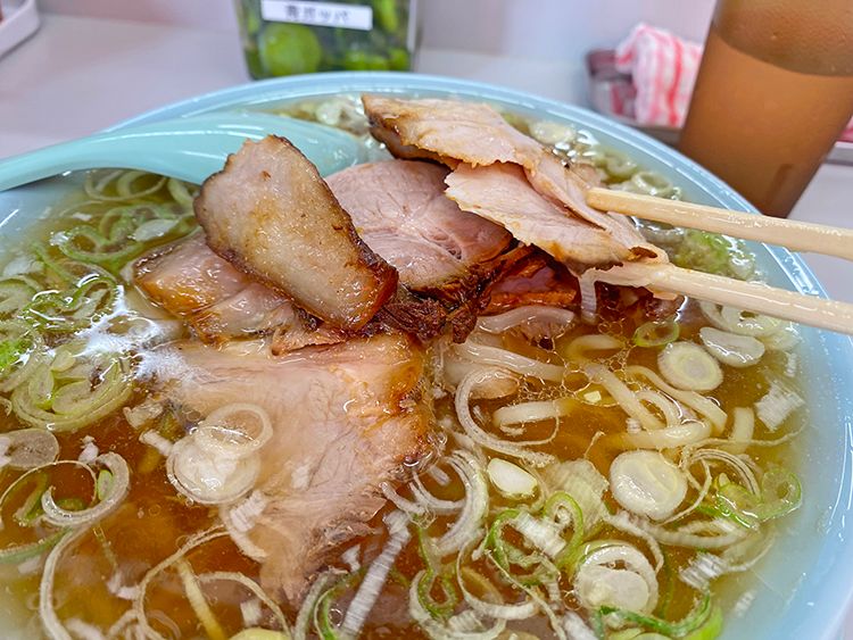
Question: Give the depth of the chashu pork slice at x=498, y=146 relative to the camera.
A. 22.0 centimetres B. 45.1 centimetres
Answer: A

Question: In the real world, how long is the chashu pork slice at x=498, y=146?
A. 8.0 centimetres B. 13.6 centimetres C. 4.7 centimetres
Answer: A

